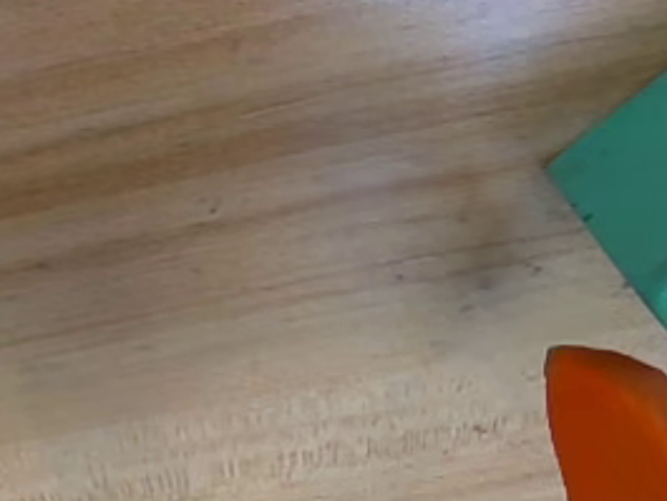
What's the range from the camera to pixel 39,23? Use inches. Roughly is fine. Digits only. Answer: 5
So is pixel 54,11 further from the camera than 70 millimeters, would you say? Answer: yep
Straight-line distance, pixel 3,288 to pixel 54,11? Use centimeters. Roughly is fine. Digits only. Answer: 5
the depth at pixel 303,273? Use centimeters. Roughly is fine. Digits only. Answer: 16
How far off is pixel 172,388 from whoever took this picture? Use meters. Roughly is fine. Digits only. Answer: 0.17
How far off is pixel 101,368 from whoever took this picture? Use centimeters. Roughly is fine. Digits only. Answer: 17
